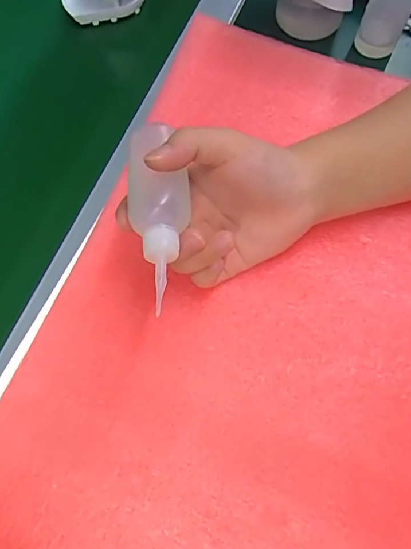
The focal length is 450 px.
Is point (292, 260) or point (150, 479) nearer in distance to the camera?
point (150, 479)

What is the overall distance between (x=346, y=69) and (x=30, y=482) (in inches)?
15.23

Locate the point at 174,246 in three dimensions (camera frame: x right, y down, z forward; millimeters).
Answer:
(-17, -15, 243)

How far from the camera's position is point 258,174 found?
26.1 centimetres

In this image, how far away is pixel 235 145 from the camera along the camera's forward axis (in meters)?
0.256

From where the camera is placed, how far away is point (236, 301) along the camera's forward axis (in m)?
0.308

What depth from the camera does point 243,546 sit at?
0.253m

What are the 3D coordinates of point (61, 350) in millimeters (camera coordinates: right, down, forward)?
(-94, 49, 293)

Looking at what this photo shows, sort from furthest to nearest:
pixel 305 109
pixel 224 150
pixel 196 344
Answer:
pixel 305 109, pixel 196 344, pixel 224 150

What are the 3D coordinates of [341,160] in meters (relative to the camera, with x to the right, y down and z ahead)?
(0.086, -0.072, 0.285)

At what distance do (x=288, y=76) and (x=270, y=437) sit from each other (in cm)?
28.4

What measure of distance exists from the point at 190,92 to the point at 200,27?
0.067m

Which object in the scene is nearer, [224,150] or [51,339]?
[224,150]

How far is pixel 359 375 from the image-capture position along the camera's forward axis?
0.951 ft

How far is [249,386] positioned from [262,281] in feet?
0.236

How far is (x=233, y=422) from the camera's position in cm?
27.7

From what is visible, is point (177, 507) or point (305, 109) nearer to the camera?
point (177, 507)

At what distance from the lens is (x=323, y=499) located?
0.860ft

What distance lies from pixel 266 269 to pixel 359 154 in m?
0.096

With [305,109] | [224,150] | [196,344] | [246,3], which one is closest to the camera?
[224,150]

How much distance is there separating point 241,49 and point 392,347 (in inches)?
10.63

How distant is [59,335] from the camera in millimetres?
296

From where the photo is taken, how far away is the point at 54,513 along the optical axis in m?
0.258
